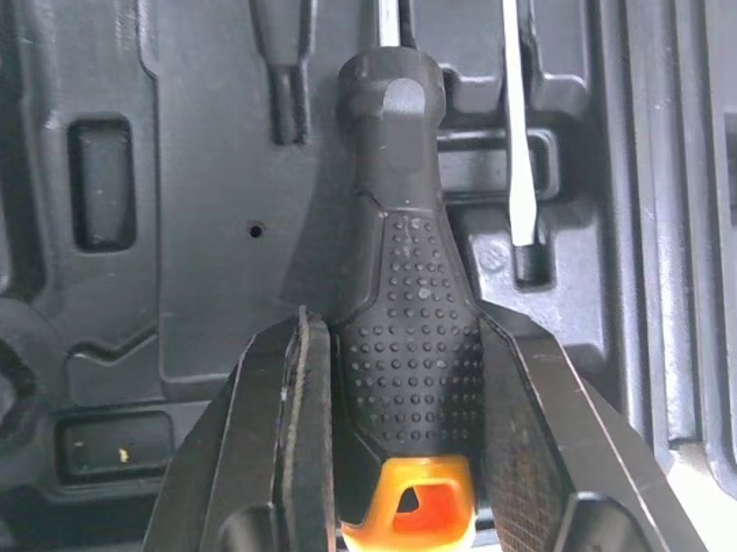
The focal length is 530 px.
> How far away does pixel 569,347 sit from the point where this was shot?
0.118 metres
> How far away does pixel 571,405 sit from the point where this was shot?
0.066 metres
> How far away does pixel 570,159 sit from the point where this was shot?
0.121 metres
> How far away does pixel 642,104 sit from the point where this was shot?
0.114 metres
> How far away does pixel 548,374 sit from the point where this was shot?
0.070 metres
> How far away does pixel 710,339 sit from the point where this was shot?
0.117 metres
